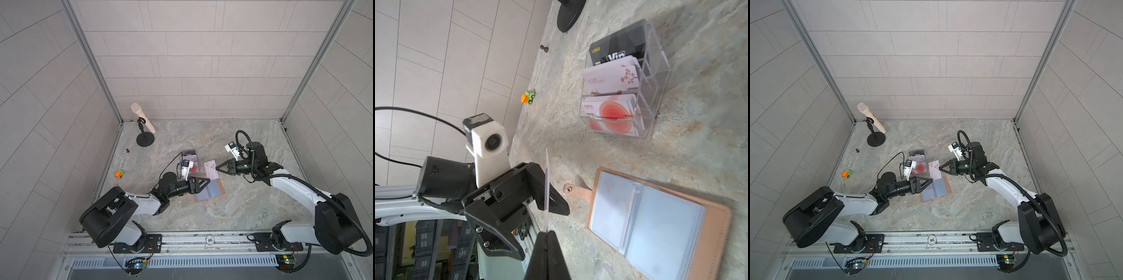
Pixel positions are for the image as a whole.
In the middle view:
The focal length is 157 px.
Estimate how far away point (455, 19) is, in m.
0.544
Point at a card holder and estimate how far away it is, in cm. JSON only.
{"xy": [718, 224], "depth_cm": 15.0}
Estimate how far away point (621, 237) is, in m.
0.223
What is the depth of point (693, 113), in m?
0.184
